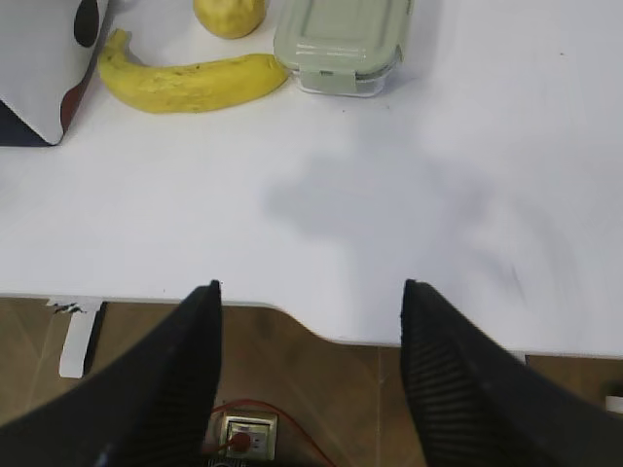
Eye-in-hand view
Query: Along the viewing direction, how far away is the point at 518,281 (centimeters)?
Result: 34.5 centimeters.
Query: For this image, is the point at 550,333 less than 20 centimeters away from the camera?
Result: No.
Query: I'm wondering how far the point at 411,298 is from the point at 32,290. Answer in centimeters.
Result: 38.7 centimeters.
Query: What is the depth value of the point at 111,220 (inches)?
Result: 16.3 inches.
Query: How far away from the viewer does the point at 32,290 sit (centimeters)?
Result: 39.8 centimeters.
